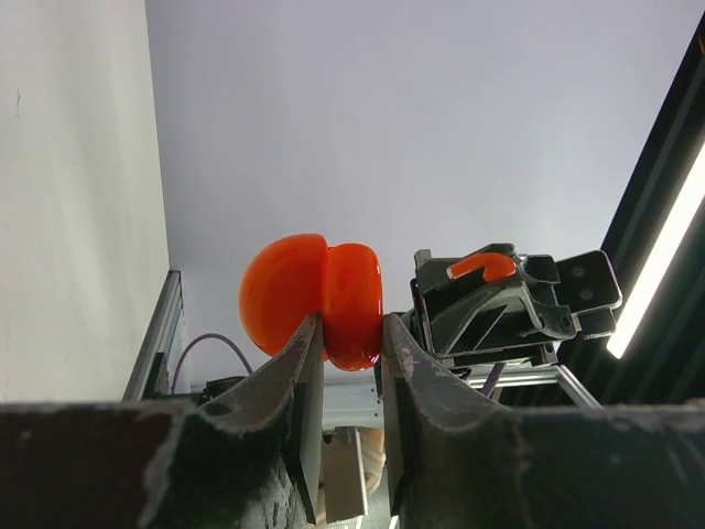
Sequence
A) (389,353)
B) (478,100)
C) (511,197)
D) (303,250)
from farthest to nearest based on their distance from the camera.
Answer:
(511,197)
(478,100)
(303,250)
(389,353)

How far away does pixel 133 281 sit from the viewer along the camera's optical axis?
1.633ft

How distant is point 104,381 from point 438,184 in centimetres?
62.0

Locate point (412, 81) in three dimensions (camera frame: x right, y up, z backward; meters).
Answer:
(0.088, 0.302, -0.708)

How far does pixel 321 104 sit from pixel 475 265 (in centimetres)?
56.3

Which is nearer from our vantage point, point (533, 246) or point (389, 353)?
point (389, 353)

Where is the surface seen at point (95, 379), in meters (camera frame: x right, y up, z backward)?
(-0.234, -0.103, -0.377)

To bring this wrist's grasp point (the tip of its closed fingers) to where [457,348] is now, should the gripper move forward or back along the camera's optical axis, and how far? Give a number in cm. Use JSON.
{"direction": "forward", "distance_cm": 10.9}

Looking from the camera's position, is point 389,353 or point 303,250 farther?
point 303,250

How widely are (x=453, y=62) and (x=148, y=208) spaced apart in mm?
526

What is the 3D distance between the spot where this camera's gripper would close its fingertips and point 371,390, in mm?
487

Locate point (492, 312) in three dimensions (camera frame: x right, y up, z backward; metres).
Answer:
(0.073, -0.027, -0.235)

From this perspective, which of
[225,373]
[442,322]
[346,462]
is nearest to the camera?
[442,322]

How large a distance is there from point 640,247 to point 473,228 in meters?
1.889

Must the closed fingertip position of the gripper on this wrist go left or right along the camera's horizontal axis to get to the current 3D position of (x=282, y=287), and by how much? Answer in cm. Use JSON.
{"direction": "left", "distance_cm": 2.4}

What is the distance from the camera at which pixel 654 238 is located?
2.202 m

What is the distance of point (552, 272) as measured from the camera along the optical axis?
294 millimetres

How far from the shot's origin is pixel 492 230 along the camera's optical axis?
882 millimetres

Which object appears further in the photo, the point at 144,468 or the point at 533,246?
the point at 533,246

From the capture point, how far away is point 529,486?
38 mm

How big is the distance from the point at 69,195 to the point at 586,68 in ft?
2.686

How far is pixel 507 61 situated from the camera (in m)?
0.724

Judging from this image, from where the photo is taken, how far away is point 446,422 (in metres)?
0.061

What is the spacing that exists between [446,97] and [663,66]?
0.428 meters

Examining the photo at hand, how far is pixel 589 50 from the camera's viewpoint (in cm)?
74.4

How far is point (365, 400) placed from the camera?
0.597 m

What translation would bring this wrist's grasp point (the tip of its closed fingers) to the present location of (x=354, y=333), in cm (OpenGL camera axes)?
(0.1, -0.2, 1.6)
